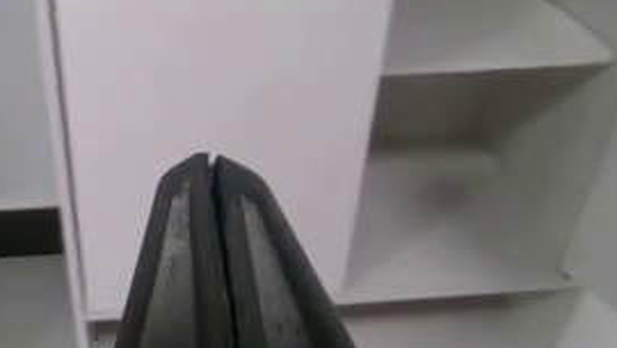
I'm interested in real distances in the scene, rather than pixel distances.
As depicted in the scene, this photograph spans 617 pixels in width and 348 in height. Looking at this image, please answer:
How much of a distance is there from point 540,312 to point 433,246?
12.8 centimetres

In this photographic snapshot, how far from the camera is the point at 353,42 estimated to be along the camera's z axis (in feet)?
1.690

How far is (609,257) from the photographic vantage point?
66.5 cm

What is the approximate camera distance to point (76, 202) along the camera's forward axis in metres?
0.531

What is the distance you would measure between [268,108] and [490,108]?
1.236 feet

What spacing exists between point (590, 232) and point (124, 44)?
0.414m

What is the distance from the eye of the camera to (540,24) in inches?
26.63

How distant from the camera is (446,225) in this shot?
0.740 m

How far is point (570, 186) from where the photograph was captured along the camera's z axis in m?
0.693

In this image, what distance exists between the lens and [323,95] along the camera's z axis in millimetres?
532

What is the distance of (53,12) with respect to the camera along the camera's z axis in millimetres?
453

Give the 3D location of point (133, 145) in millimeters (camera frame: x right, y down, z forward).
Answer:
(-123, -20, 514)

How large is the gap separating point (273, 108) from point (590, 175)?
29.1cm

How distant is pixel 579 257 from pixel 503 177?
0.485 feet

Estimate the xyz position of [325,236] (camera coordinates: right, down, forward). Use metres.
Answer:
(0.011, 0.050, 0.606)

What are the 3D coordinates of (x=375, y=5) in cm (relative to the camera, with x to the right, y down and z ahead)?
(4.0, -10.7, 50.4)

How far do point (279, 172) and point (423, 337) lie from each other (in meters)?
0.283

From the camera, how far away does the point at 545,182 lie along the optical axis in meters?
0.734
